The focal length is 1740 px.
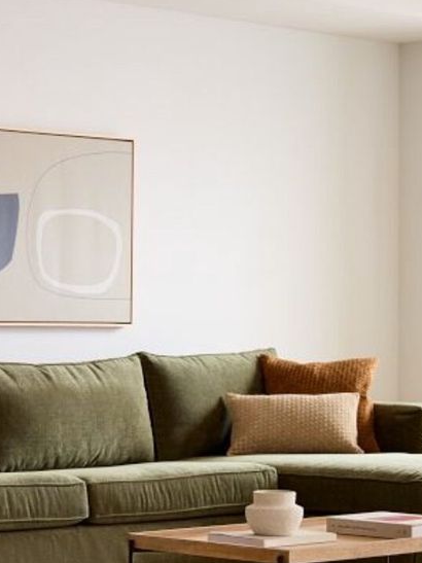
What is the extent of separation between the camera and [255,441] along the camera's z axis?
6360 millimetres

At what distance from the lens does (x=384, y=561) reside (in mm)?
5350

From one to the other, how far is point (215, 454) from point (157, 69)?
1566 mm

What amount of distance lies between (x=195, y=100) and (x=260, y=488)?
6.21ft

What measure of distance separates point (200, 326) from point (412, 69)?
161cm

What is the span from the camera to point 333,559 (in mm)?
4025

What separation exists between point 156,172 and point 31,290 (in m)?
0.79

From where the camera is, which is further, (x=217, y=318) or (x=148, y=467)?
(x=217, y=318)

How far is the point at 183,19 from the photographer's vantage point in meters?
7.02

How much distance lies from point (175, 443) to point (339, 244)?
1572mm

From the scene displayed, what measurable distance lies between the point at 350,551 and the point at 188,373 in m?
2.39

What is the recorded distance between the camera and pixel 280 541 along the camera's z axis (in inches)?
163

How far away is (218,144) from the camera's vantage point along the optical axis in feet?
23.4

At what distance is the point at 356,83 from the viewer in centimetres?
763

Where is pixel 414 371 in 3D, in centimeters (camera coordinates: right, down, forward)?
(90, 40, 773)

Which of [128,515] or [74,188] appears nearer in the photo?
[128,515]

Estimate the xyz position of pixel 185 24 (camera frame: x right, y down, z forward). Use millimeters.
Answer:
(-101, -1028, 7018)

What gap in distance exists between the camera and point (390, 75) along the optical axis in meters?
7.76

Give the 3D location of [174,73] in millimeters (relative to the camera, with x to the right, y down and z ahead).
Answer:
(-145, -827, 6981)

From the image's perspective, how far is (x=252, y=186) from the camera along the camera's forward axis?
7239mm

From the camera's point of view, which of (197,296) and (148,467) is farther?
(197,296)
